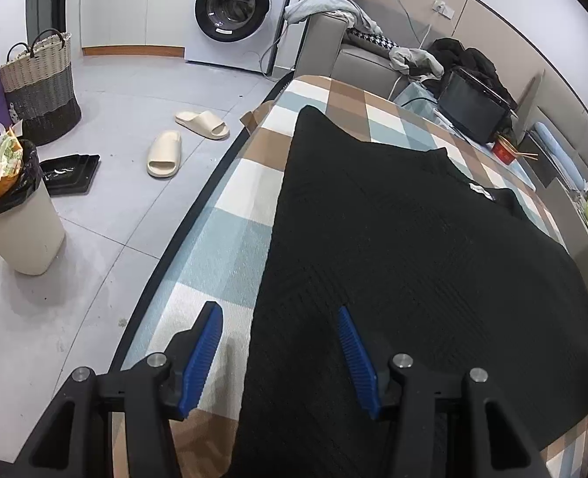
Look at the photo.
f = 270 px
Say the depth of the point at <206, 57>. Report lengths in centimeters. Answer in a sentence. From the lens, the point at <206, 57> is about 163.0cm away.
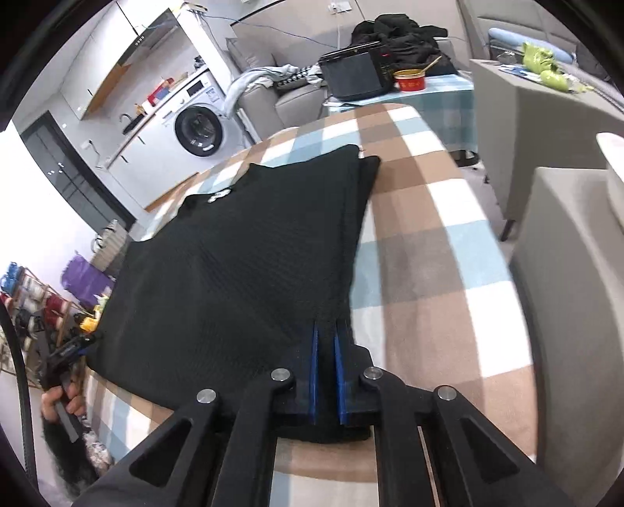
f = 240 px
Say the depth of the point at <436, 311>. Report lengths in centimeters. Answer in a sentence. From the lens, the point at <436, 311> is about 15.1cm away.
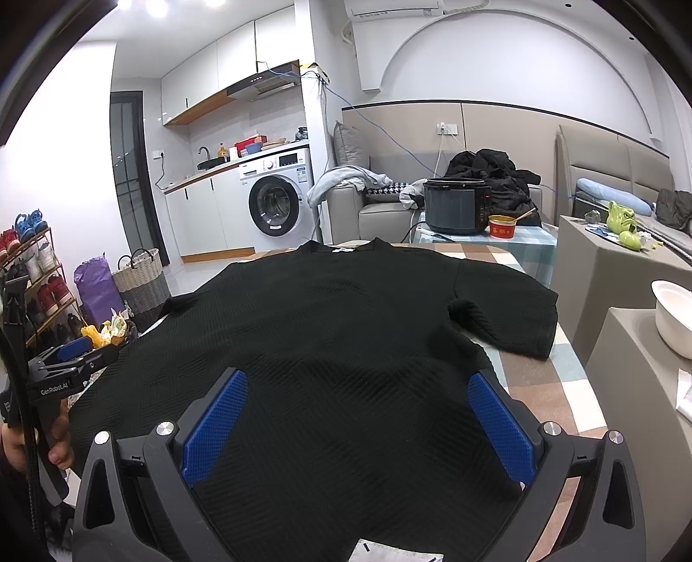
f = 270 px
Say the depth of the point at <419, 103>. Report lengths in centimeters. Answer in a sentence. From the lens, the point at <419, 103> is about 216.3cm away.
